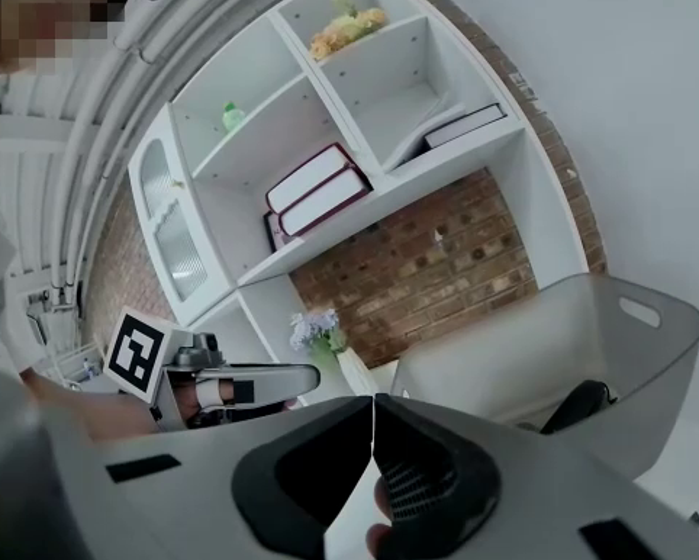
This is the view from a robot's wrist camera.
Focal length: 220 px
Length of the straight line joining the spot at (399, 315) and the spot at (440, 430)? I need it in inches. 26.4
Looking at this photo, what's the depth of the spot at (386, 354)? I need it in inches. 29.9
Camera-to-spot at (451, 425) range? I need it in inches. 2.6
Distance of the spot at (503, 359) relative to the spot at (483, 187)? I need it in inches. 19.8
